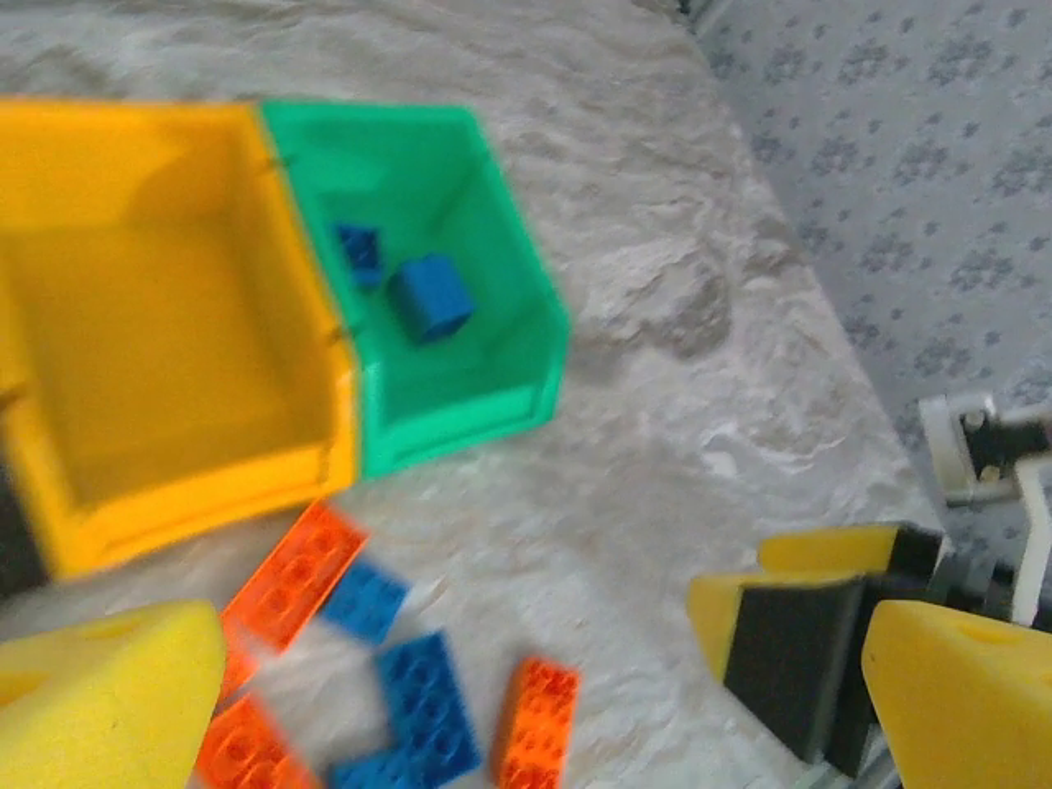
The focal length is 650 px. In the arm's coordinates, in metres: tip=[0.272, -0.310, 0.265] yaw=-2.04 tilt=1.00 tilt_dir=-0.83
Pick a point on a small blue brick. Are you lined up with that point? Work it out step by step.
Small blue brick: pixel (418, 681)
Spot straight below the gripper: (276, 686)
Offset right in the image ≈ 0.060 m
Offset up in the image ≈ 0.003 m
Image right, in the arm's axes = (cos(yaw), sin(yaw)) = (cos(-2.04), sin(-2.04)) = (-0.452, -0.892)
Image up, in the arm's axes = (-sin(yaw), cos(yaw)) = (0.892, -0.452)
Move = offset right × image right + offset up × image up = 0.060 × (-0.452, -0.892) + 0.003 × (0.892, -0.452) = (-0.024, -0.055) m
Target = tip + move = (0.272, -0.310) + (-0.024, -0.055) = (0.248, -0.365) m
Distance to move = √((-0.024)² + (-0.055)²) = 0.060 m
Lined up (within 0.02 m)? 0.060 ≥ 0.02, so no
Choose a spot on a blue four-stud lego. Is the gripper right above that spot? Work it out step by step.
Blue four-stud lego: pixel (359, 242)
Spot straight below the gripper: (276, 686)
Offset right in the image ≈ 0.000 m
Offset up in the image ≈ 0.228 m
Image right, in the arm's axes = (cos(yaw), sin(yaw)) = (cos(-2.04), sin(-2.04)) = (-0.452, -0.892)
Image up, in the arm's axes = (-sin(yaw), cos(yaw)) = (0.892, -0.452)
Move = offset right × image right + offset up × image up = 0.000 × (-0.452, -0.892) + 0.228 × (0.892, -0.452) = (0.203, -0.103) m
Target = tip + move = (0.272, -0.310) + (0.203, -0.103) = (0.475, -0.413) m
Distance to move = √(0.203² + (-0.103)²) = 0.228 m
Lined up (within 0.02 m)? 0.228 ≥ 0.02, so no
